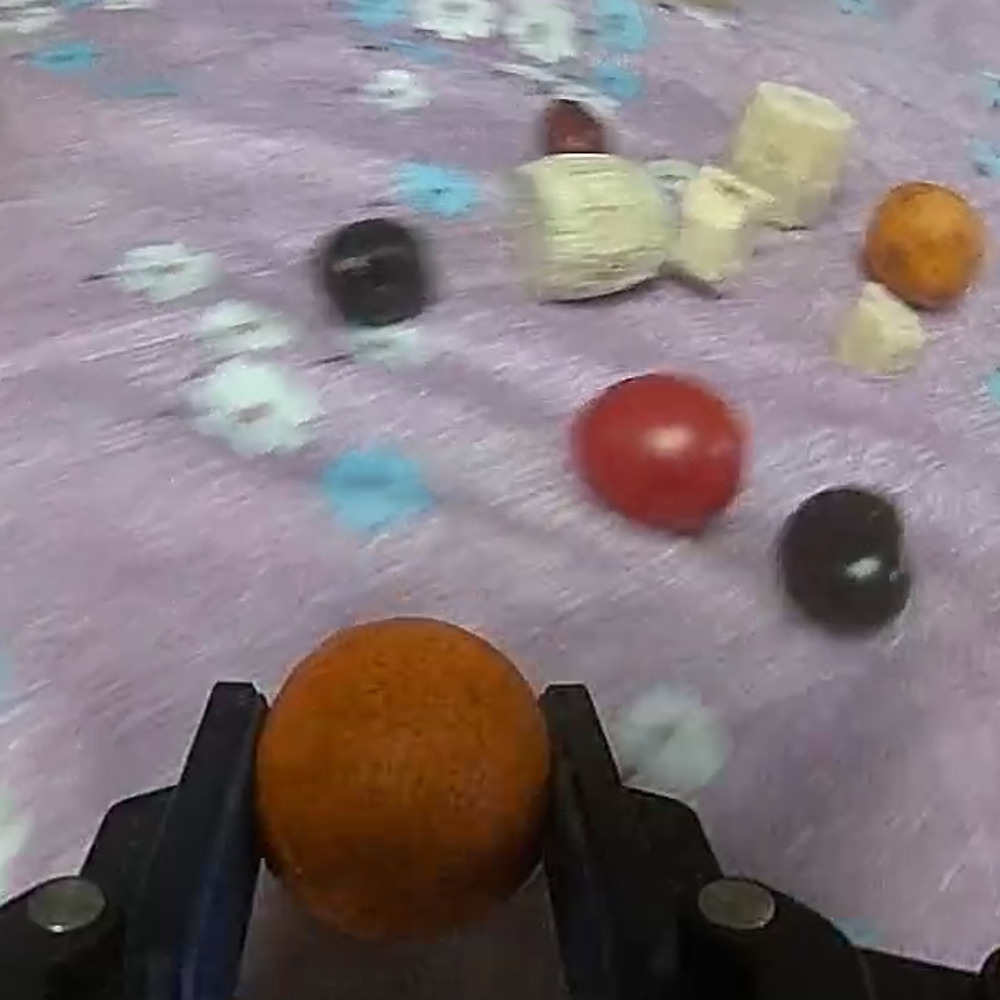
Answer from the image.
Where should a robot be, left or right of the red fruit seen at x=662, y=446, to pull it away from the side edge of the picture it's nearest?
Left
If the red fruit seen at x=662, y=446 were slid sideways to the farther side edge of the photo, which edge would it reach, left or right?
Left
